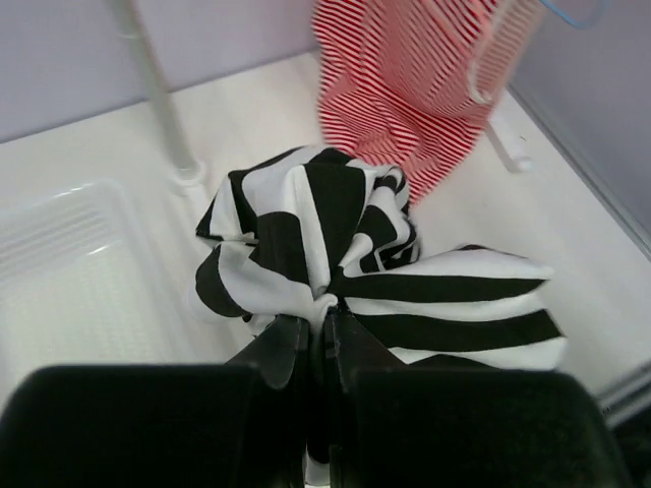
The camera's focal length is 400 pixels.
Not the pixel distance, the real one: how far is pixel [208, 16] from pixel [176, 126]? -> 218 millimetres
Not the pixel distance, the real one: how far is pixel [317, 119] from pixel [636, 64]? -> 490 millimetres
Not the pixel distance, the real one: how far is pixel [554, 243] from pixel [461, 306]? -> 532 millimetres
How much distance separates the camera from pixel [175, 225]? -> 595 millimetres
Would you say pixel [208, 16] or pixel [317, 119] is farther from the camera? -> pixel [317, 119]
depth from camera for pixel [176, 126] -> 496 millimetres
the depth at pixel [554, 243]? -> 609 millimetres
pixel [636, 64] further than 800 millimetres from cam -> nope
